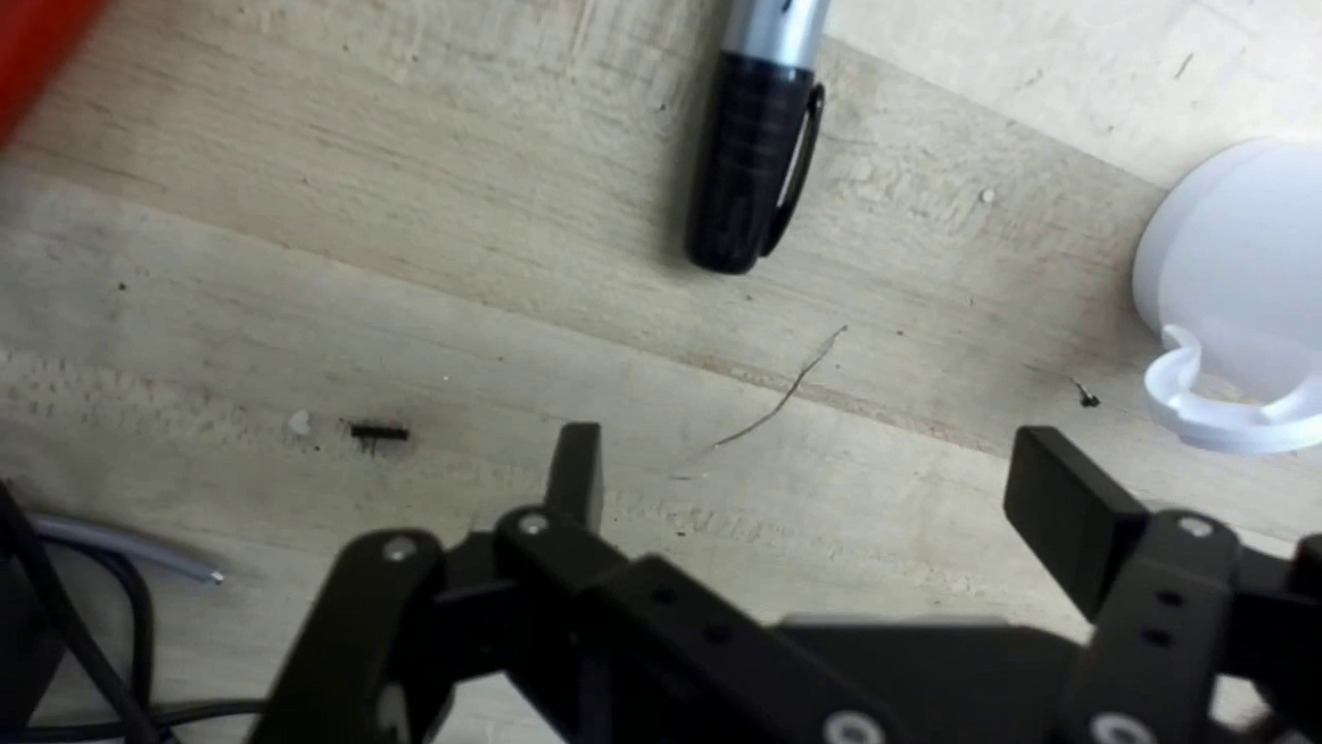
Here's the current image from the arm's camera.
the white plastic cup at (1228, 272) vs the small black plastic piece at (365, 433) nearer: white plastic cup
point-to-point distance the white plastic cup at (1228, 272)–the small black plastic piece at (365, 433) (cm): 22
